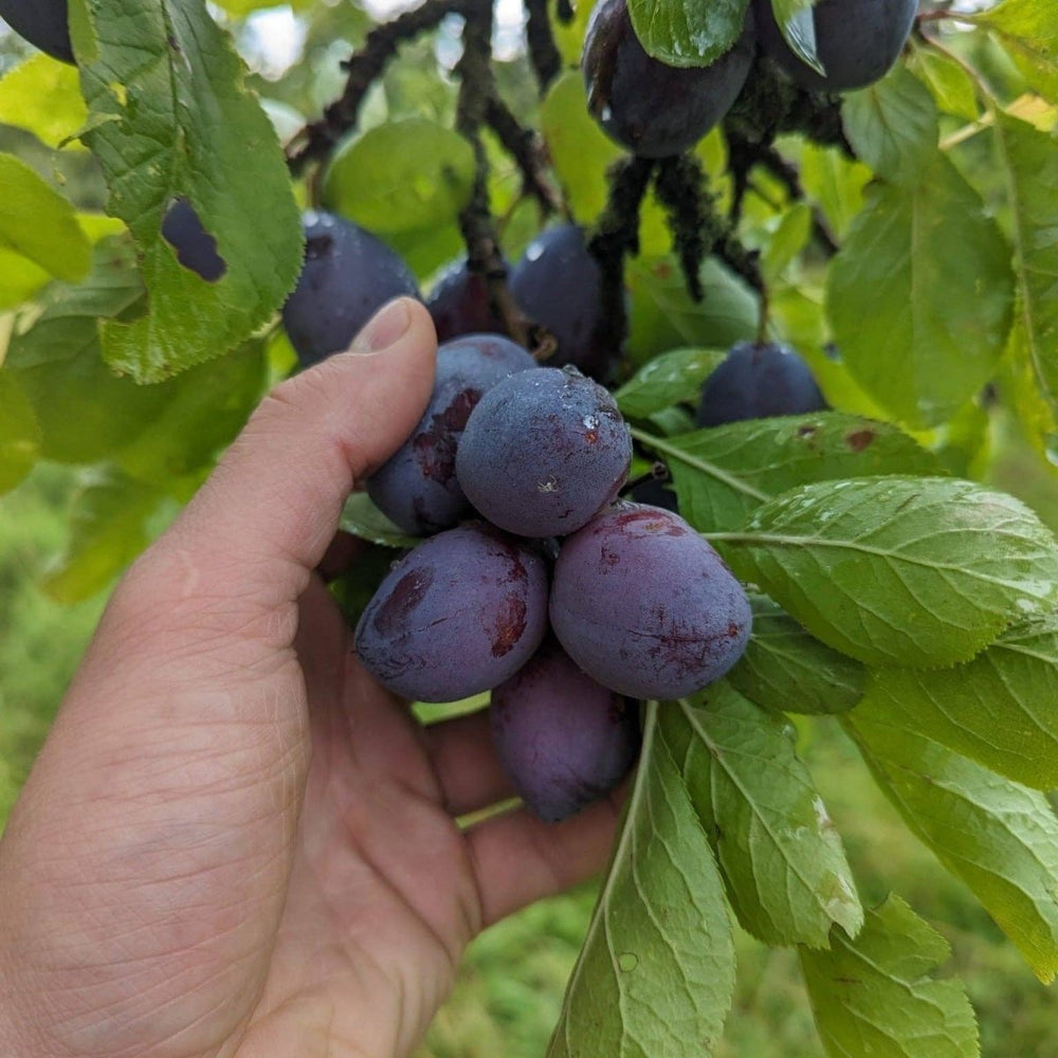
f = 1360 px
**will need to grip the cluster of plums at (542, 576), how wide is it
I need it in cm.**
6.3 centimeters

